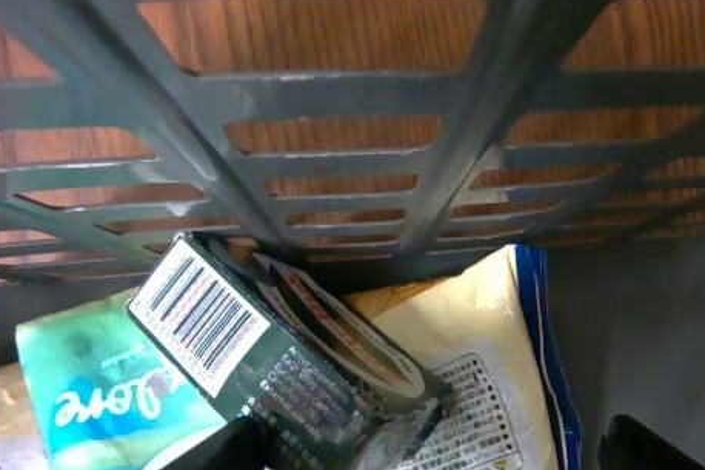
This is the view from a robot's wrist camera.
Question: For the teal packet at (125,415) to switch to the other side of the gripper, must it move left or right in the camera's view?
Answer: right

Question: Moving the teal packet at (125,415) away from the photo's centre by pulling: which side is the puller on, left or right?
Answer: left

